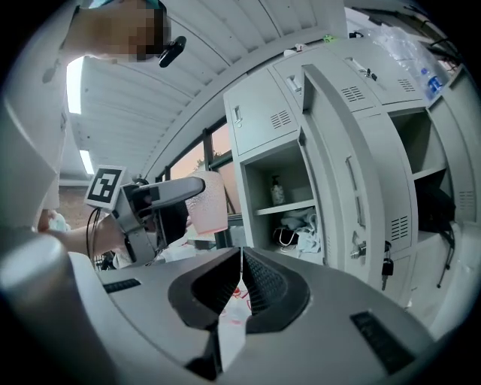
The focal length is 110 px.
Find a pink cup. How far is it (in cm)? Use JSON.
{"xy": [207, 207], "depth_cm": 17.3}
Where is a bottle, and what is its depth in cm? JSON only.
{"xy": [276, 190], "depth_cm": 61.0}
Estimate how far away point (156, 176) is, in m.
3.08
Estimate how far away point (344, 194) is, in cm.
15.2
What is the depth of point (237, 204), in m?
1.48
